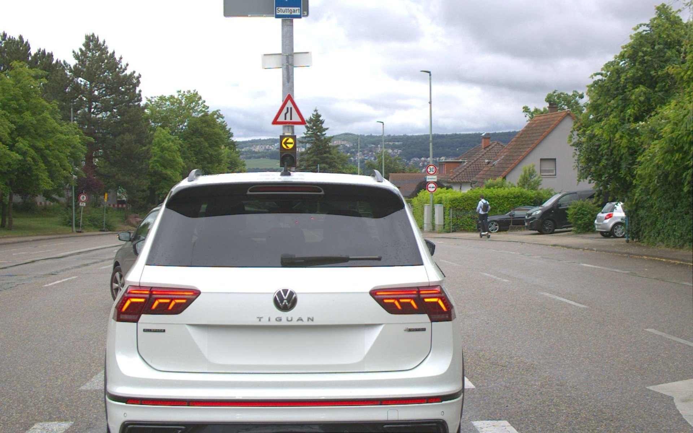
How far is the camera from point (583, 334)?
46.4 ft

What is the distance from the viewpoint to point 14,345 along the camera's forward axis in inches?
518

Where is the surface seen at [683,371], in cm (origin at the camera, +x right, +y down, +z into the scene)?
(306, 143, 1114)

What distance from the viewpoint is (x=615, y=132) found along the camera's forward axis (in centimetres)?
4080

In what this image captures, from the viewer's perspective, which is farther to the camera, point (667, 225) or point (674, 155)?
point (667, 225)

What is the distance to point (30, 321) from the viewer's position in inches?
630

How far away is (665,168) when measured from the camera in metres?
35.3

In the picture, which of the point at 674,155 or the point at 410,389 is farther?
the point at 674,155

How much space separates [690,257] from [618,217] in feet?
52.4

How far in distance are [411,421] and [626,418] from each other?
357cm

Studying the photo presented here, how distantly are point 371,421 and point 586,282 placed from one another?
1845 centimetres

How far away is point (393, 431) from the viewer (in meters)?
5.48

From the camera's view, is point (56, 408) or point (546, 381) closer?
point (56, 408)

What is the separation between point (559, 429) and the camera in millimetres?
8213

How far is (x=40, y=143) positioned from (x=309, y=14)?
1914 inches

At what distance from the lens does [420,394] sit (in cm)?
553

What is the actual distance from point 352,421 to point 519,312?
38.4ft

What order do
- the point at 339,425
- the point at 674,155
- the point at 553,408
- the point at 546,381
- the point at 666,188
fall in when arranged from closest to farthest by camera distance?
the point at 339,425 < the point at 553,408 < the point at 546,381 < the point at 674,155 < the point at 666,188

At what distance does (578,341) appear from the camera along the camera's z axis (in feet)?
44.0

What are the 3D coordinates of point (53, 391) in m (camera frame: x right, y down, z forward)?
(-2.32, 1.42, 9.88)

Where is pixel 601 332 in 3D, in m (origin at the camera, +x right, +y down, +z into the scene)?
(2.95, 1.38, 14.19)

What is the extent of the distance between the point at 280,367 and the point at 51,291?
1655 cm

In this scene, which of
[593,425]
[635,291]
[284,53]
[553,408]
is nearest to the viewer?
[593,425]
